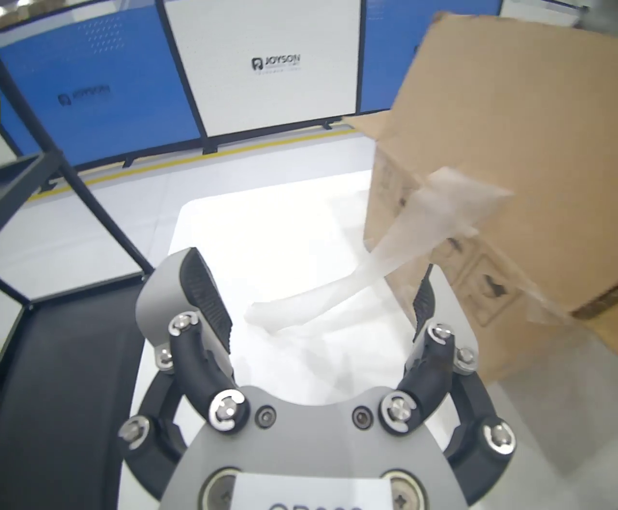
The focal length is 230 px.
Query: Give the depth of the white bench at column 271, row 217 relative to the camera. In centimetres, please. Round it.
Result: About 44 centimetres from the camera.
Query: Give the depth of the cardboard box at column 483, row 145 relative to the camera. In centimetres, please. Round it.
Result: About 16 centimetres from the camera.
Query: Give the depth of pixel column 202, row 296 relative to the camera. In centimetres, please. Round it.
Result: About 9 centimetres from the camera.
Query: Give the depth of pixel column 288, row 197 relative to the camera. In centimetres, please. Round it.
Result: About 48 centimetres from the camera.
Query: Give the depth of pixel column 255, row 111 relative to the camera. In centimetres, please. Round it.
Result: About 204 centimetres from the camera.
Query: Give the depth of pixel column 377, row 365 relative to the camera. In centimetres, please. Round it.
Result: About 25 centimetres from the camera.
